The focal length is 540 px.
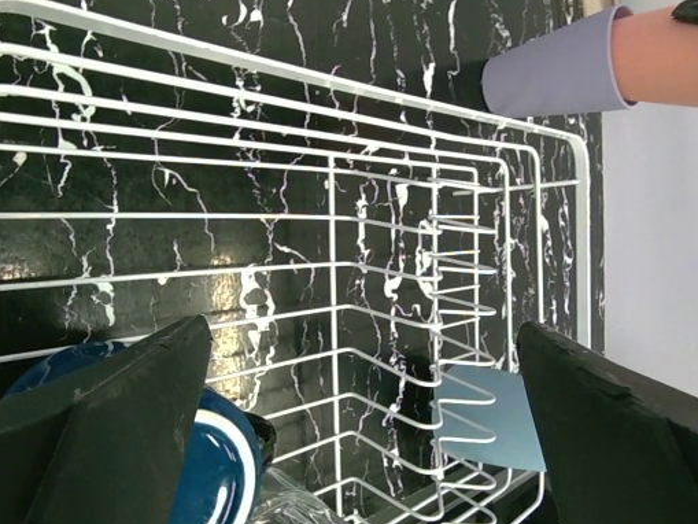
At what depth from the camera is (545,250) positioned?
1.985ft

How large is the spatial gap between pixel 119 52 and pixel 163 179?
0.223 feet

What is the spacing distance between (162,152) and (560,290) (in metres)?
0.499

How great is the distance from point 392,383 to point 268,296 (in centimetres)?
14.1

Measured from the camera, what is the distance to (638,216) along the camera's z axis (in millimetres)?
765

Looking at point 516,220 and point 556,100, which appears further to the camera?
point 516,220

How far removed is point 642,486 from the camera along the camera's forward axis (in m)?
0.081

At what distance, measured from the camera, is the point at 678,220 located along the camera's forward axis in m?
0.727

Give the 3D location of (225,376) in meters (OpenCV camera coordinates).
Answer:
(-0.073, 0.068, 0.320)

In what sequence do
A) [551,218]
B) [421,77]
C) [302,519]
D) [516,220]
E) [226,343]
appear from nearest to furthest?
1. [302,519]
2. [226,343]
3. [421,77]
4. [516,220]
5. [551,218]

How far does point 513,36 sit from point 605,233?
1.103ft

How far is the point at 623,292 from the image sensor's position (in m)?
0.787

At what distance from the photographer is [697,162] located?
0.705 m

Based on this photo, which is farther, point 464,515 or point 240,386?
point 464,515

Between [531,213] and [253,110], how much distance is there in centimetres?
36.2

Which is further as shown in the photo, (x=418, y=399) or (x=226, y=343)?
(x=418, y=399)

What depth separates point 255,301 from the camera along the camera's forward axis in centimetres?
34.1

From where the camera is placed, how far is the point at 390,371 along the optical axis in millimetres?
416

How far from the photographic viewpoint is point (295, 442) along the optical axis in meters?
0.363

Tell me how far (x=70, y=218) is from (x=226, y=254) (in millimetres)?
88

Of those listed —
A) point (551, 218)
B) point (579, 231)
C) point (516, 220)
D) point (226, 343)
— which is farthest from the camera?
point (551, 218)

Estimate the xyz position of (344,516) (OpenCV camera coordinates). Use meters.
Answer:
(-0.003, 0.188, 0.394)

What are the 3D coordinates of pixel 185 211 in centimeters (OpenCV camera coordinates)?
(-9.3, -2.9, 30.9)
